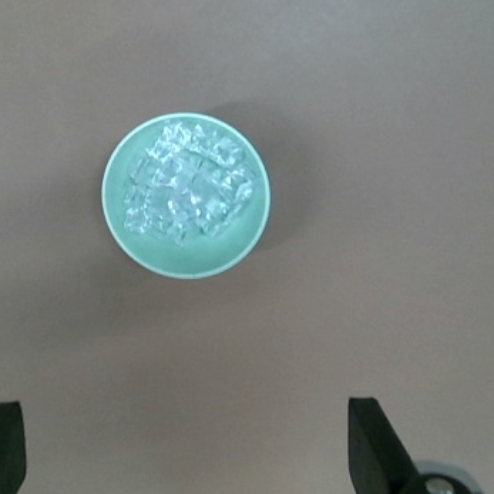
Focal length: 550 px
Query: the move, not forward, that aims the claw at the ice located at column 185, row 192? Reply in plain English.
Result: Translate 1.7 cm to the left and 3.8 cm up.
Query: Is the bowl located at column 252, row 232 found on the right side of the jaws from the camera's view?
Result: Yep
Query: i need the depth for the bowl located at column 252, row 232
Reply in plain English.
Result: Depth: 44.4 cm.
Query: What's the remaining forward stroke to the ice located at column 185, row 192? Reply in plain English.
Result: Approx. 30.1 cm.
